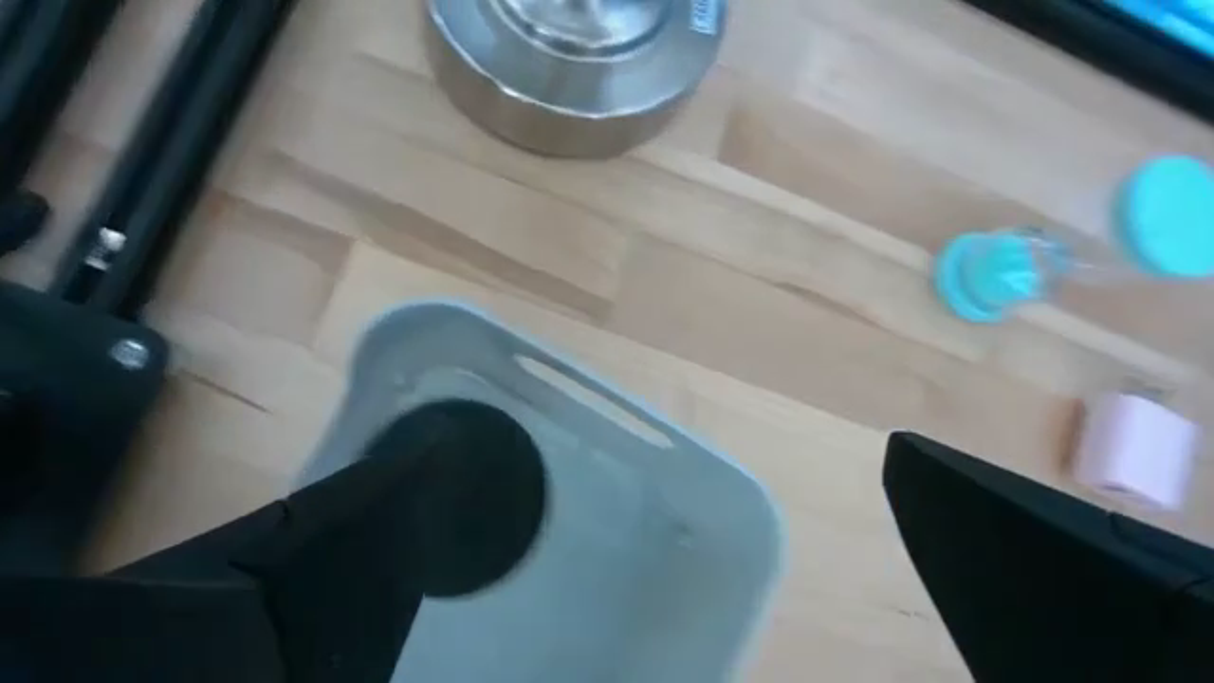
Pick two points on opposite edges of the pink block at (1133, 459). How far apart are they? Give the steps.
Actual size ≈ 4.8 cm
Endpoints: (1124, 498), (1148, 400)
Apparent size = sqrt((1148 - 1124)^2 + (498 - 400)^2) = 101 px
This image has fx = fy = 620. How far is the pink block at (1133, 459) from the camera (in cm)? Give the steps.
Distance = focal length * actual size / apparent size = 620 * 4.8 / 101 = 29.5 cm
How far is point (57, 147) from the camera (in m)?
0.23
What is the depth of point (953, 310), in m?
0.30
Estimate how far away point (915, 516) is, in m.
0.10
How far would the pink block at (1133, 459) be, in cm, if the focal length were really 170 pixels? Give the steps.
Distance = focal length * actual size / apparent size = 170 * 4.8 / 101 = 8.1 cm
